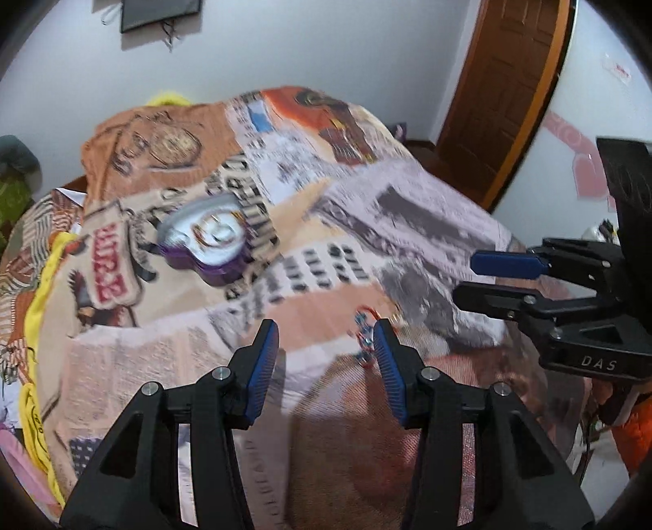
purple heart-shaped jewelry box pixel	(x=206, y=241)
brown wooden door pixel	(x=501, y=94)
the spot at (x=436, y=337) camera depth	16.1cm.
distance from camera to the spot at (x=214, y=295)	21.7cm.
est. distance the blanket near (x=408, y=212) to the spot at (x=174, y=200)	33.5cm.
